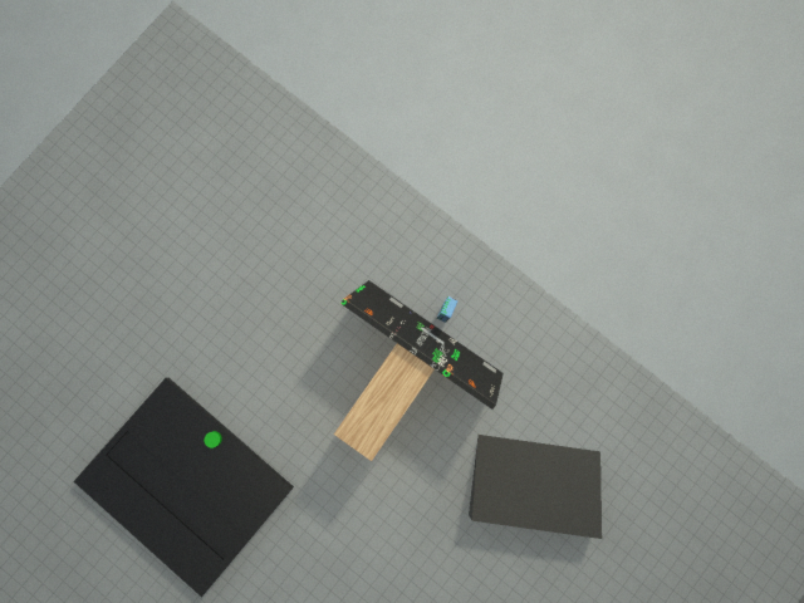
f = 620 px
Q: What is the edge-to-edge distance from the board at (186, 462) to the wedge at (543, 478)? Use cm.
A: 17.5
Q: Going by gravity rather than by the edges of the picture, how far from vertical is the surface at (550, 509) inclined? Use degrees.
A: 71
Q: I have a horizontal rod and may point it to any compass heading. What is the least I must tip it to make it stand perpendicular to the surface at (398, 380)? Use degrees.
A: 90
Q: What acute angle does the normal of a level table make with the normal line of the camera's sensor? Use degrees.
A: 8
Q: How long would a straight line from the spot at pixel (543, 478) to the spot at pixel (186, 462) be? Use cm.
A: 35.0
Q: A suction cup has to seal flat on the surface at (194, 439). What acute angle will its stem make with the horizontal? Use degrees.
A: 90
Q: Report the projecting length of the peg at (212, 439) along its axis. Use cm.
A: 0.7
